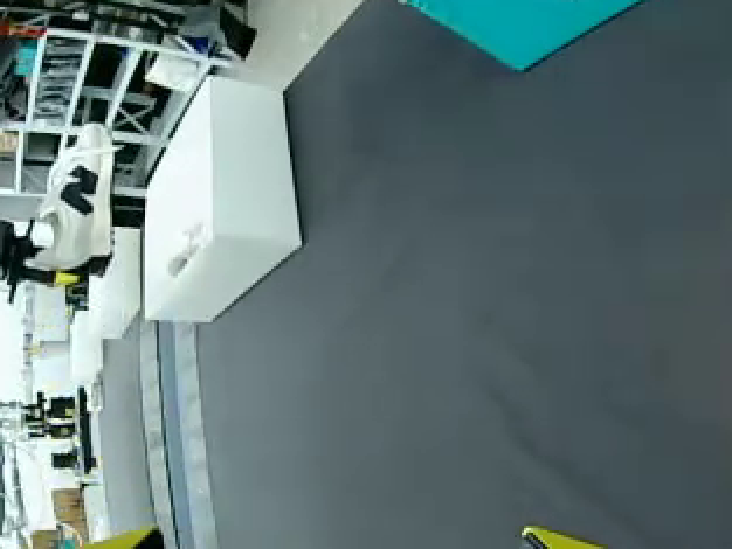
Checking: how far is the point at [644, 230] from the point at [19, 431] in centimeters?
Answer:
about 189.2 cm
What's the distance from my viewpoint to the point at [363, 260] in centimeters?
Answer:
about 60.0 cm
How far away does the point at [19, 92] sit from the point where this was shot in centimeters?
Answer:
about 293.9 cm
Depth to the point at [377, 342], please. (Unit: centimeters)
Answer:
about 56.5 cm
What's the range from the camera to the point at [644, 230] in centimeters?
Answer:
about 33.4 cm
